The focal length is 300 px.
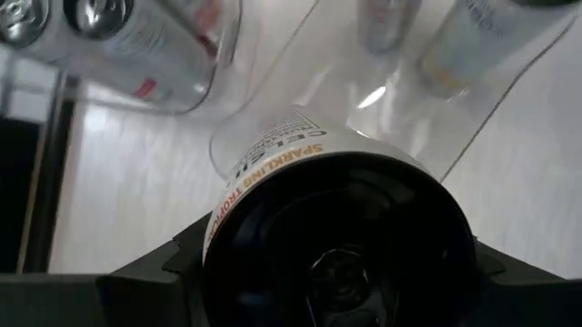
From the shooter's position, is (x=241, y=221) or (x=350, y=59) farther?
(x=350, y=59)

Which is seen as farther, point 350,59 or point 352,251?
point 350,59

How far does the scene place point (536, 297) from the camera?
4.7 centimetres

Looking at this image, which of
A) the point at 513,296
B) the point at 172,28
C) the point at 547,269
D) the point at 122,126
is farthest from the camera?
the point at 122,126

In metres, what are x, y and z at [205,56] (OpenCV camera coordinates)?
(-0.089, -0.110, 0.296)

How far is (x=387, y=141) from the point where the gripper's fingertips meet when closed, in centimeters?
22.9

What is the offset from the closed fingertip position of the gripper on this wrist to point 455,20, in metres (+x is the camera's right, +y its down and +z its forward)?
(0.105, -0.123, 0.098)

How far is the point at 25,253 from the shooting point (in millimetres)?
377

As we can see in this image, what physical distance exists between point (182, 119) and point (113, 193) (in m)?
0.132

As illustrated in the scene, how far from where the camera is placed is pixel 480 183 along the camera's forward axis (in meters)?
0.297

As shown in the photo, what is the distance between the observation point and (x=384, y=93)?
31.7 centimetres

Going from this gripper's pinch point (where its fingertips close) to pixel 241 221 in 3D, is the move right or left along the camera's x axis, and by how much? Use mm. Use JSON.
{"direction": "left", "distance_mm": 21}

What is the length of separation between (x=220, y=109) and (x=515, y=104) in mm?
315

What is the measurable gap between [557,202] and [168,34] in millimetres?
389

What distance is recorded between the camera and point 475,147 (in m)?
0.299

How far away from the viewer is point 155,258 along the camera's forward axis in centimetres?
6.5

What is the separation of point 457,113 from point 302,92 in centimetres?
16.5

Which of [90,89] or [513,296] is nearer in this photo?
[513,296]

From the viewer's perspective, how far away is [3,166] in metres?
0.390

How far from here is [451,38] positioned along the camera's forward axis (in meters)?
0.221

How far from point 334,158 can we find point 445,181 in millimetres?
285

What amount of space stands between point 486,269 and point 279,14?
34.6 cm

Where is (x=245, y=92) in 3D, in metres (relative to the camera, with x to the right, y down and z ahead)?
(-0.055, -0.086, 0.344)

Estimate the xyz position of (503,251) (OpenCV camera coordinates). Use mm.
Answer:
(210, 85, 292)

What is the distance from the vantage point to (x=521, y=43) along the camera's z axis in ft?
0.628

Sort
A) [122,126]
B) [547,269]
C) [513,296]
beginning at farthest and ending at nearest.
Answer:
[122,126] > [547,269] > [513,296]

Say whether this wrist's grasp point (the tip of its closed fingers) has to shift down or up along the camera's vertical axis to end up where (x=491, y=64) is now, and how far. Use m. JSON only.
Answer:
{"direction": "up", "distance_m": 0.097}
